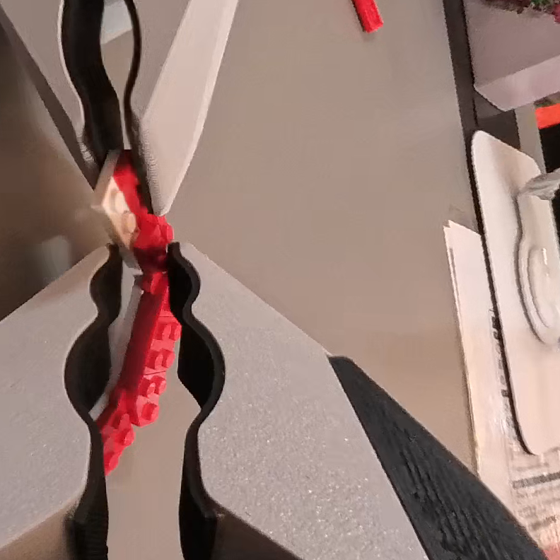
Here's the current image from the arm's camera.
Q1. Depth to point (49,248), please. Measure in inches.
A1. 5.9

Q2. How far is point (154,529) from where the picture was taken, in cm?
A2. 16.3

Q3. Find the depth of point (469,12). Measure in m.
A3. 0.485

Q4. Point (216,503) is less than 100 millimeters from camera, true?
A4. Yes

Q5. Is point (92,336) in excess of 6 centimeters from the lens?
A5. Yes

